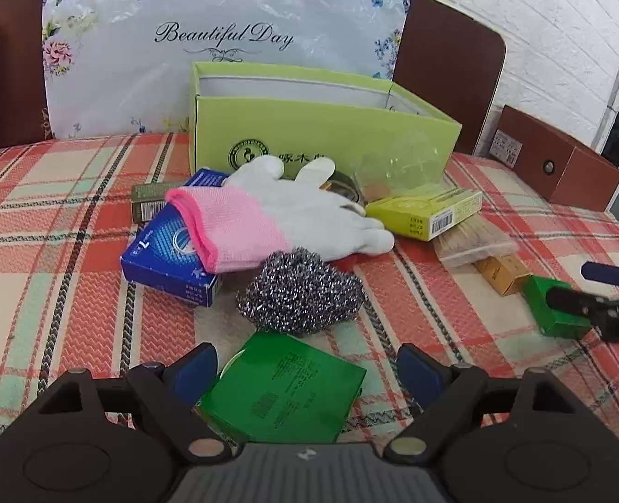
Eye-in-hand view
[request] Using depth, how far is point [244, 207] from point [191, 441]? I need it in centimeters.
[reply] 16.4 cm
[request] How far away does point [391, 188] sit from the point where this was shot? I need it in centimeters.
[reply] 32.6 cm
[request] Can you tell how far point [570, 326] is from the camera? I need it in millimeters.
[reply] 228 mm
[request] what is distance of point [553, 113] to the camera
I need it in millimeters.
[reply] 578 mm
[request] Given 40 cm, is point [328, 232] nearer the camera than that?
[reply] yes
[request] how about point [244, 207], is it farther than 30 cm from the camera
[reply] no
